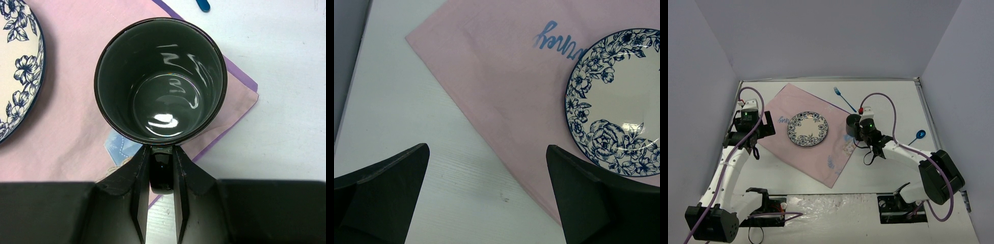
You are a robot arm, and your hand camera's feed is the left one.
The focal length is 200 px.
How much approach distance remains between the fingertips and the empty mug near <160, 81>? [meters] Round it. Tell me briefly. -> The along-axis distance from the fingertips to the empty mug near <160, 81> works out to 0.06m.
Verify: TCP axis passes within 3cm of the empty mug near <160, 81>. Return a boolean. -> True
